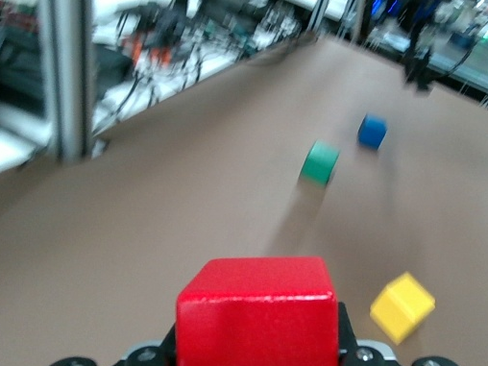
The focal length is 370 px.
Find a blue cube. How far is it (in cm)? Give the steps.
Pixel: (374, 129)
Endpoints: (367, 145), (378, 117)
Size in the image = √((378 − 367)² + (145 − 117)²) = 30 px
Physical size ≈ 6.6 cm
Distance from the camera = focal length × physical size ÷ size in the image = 370 × 6.6 ÷ 30 = 81.4 cm
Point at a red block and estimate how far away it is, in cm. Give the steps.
Pixel: (258, 318)
Endpoints: (176, 332), (337, 332)
Size in the image = 337 − 176 = 161 px
Physical size ≈ 4.7 cm
Distance from the camera = focal length × physical size ÷ size in the image = 370 × 4.7 ÷ 161 = 10.8 cm
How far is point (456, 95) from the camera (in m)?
1.50
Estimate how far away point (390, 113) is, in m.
1.09
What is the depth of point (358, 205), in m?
0.67
